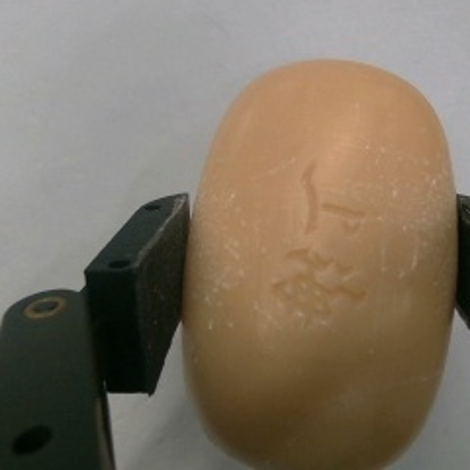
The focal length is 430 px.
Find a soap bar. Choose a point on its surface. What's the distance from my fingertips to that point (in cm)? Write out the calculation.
Where the fingertips would meet: pixel (308, 216), depth ≈ 10.8 cm
Soap bar: pixel (322, 249), depth ≈ 8.0 cm
Forward = object depth - fingertip depth = 8.0 - 10.8 = -2.8 cm
Right of the fingertips ≈ 0.1 cm
Down from the fingertips ≈ 0.7 cm
Straight-line distance = sqrt(forward^2 + right^2 + down^2) = sqrt((-2.8)^2 + 0.1^2 + 0.7^2) = 2.9 cm
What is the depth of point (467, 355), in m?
0.134
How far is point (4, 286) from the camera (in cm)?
13.5
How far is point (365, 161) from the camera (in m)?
0.086
